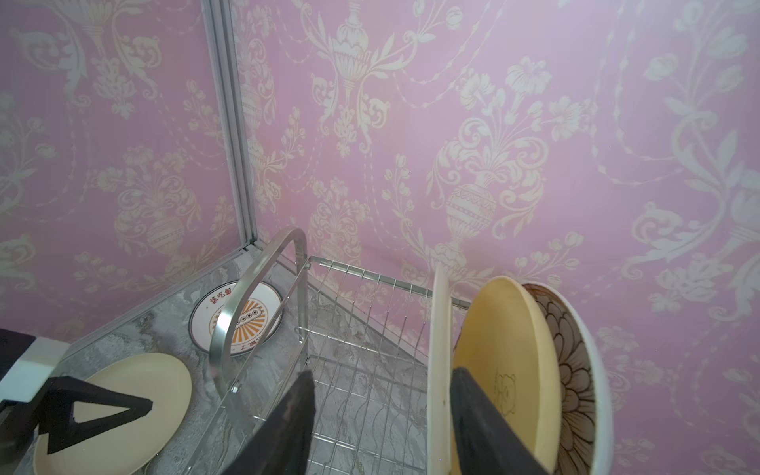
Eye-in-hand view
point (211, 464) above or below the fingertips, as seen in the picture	Below.
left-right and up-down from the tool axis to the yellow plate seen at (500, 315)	Right by 12.0 cm; down by 10.3 cm.
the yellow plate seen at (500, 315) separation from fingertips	21.6 cm.
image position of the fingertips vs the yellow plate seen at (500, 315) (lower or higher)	Lower.
